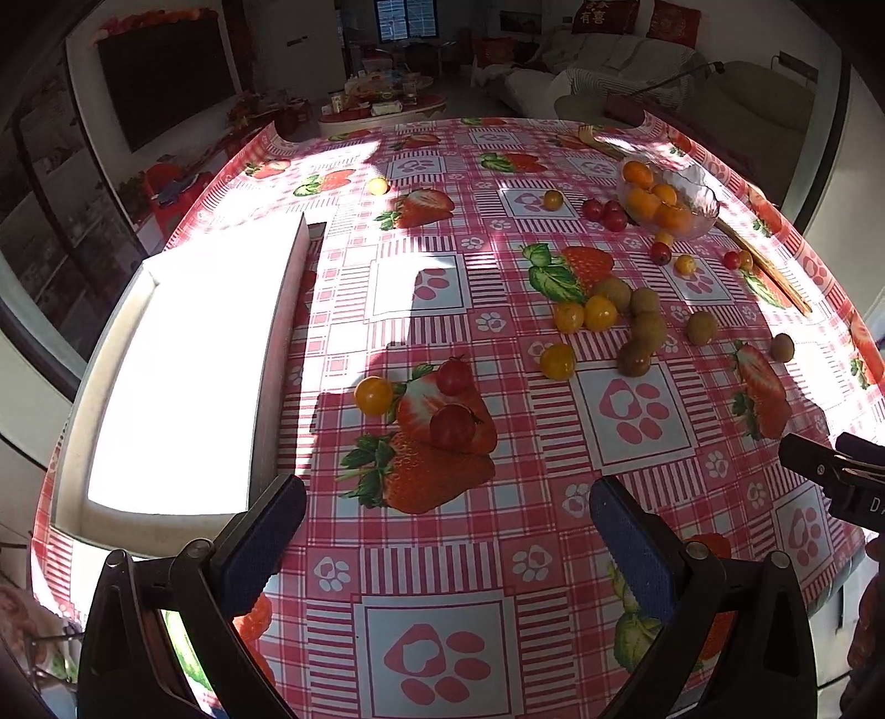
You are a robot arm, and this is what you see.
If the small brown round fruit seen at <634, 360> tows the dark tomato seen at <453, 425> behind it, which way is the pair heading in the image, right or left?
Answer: Right.
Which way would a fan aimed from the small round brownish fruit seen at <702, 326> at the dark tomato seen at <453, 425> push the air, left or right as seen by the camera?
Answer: Left.
